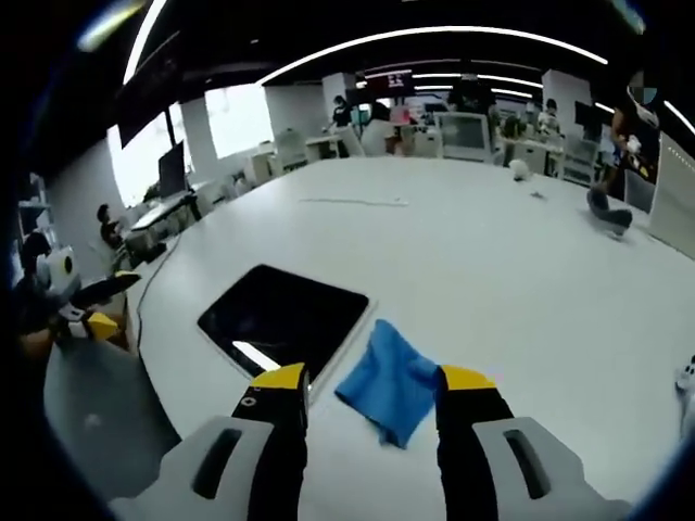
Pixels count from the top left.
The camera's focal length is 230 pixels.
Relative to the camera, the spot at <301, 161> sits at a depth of 321.3 centimetres.
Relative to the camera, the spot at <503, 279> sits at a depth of 27.8 centimetres.
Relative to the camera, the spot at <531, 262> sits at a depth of 29.6 centimetres.
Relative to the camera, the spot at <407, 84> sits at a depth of 208.0 centimetres.
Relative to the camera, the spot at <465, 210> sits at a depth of 46.6 centimetres.
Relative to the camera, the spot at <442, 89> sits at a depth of 419.1 centimetres.
